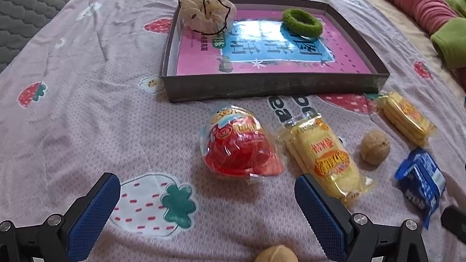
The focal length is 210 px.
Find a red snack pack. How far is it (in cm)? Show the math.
Position in the image: (239, 148)
Edge pixels: (208, 167), (265, 132)
Apparent size = √((265 - 208)² + (167 - 132)²) = 67 px
Physical size ≈ 4.6 cm
Distance from the camera = focal length × physical size / apparent size = 210 × 4.6 / 67 = 14.4 cm
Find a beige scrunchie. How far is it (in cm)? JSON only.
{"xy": [206, 13], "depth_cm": 29.7}
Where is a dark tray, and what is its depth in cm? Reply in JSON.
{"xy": [266, 87], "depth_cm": 22.2}
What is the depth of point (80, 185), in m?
0.156
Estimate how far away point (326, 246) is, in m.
0.067
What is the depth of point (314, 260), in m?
0.111
